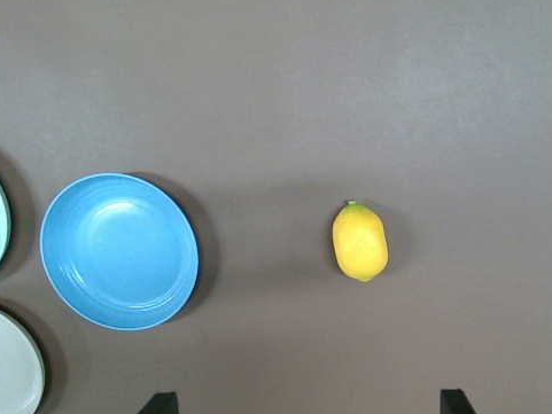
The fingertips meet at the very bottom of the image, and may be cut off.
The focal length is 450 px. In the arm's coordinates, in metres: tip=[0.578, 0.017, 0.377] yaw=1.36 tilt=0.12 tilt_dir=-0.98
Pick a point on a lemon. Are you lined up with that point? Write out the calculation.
Lemon: at (358, 237)
Where the gripper would land: (352, 229)
Gap right in the picture: about 0.007 m
Gap up in the picture: about -0.009 m
Picture right, in the arm's axes = (cos(yaw), sin(yaw)) = (cos(1.36), sin(1.36)) = (0.209, 0.978)
Picture up, in the arm's axes = (-sin(yaw), cos(yaw)) = (-0.978, 0.209)
Move = gap right * picture right + gap up * picture up = 0.007 * (0.209, 0.978) + (-0.009) * (-0.978, 0.209) = (0.010, 0.005) m
Goal = tip + move = (0.578, 0.017) + (0.010, 0.005) = (0.588, 0.022) m
Distance to move = sqrt(0.010^2 + 0.005^2) = 0.011 m
Lined up (within 0.02 m)? 0.011 < 0.02, so yes
